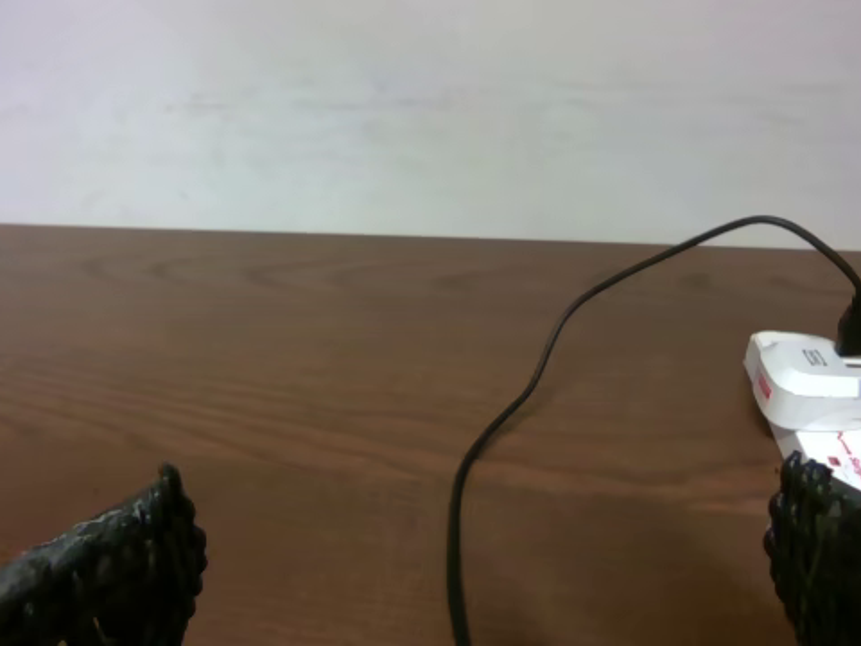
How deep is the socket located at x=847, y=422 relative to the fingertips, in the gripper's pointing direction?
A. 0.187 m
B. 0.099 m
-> A. 0.187 m
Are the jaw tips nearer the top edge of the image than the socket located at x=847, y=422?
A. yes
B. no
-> B. no
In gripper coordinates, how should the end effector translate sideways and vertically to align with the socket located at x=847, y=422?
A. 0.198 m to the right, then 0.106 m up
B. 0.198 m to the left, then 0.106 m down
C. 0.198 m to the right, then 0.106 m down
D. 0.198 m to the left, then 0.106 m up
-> C. 0.198 m to the right, then 0.106 m down
